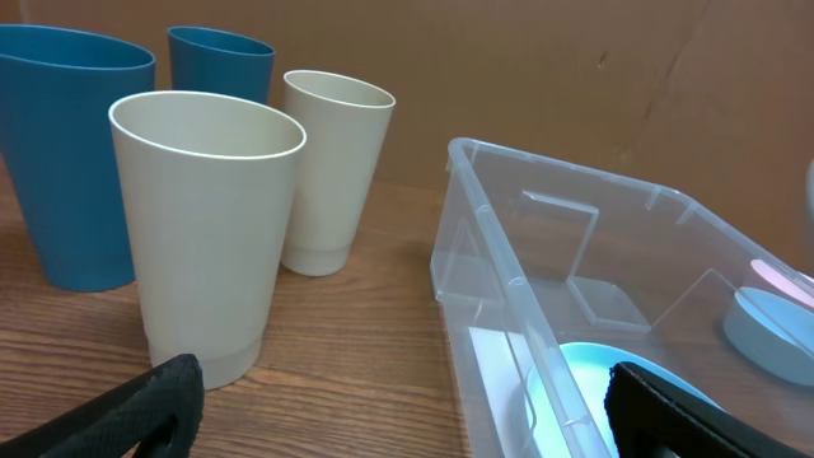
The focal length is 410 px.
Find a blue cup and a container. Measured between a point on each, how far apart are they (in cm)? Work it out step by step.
Blue cup: at (71, 70), depth ~ 22.1 cm
Container: at (586, 261), depth ~ 48.0 cm
Offset across the image ~ 40.9 cm
Depth offset = 48.0 - 22.1 = 25.9 cm
Straight-line distance = sqrt(offset across the image**2 + depth offset**2) = sqrt(40.9**2 + 25.9**2) = 48.4 cm
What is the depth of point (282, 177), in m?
0.207
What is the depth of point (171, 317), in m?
0.228
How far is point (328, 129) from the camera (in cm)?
30.2
